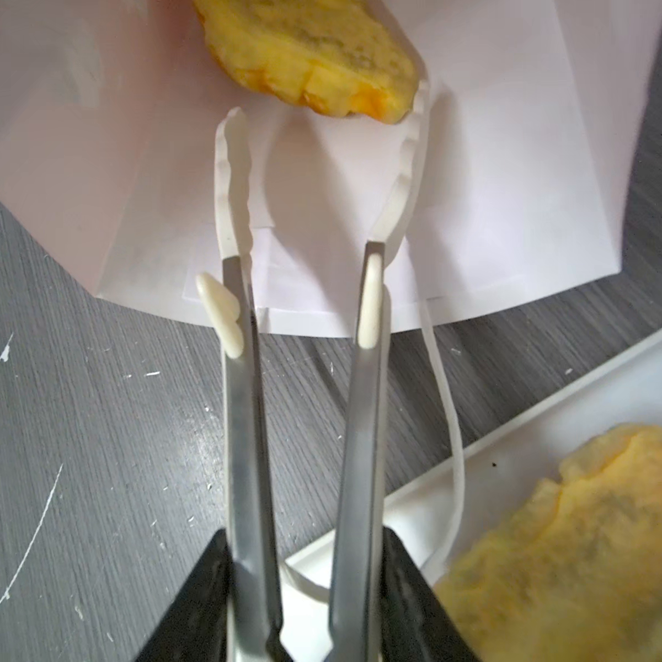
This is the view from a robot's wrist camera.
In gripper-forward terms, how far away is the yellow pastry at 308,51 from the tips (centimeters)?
I'd say 13.5 centimeters.
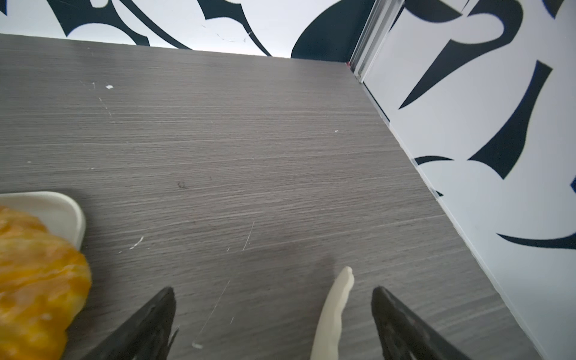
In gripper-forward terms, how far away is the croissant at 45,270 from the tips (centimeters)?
I'd say 2.0 centimeters.
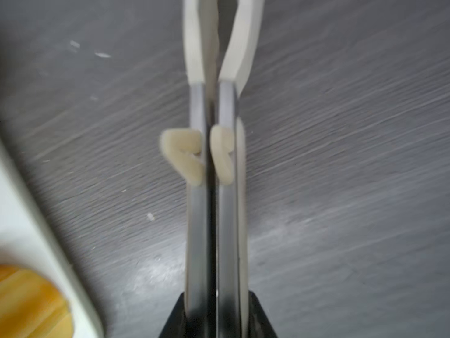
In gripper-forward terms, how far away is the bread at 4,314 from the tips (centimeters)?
I'd say 2.0 centimeters.
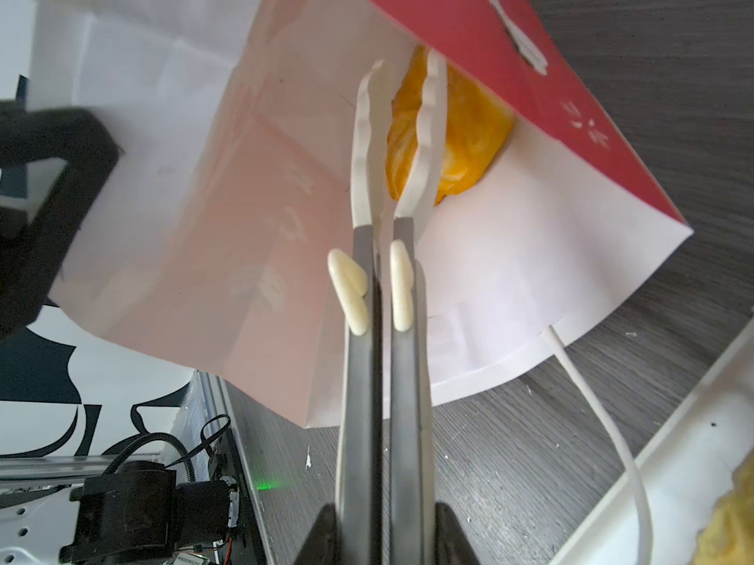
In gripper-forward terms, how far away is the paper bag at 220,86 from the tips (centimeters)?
I'd say 7.9 centimeters.
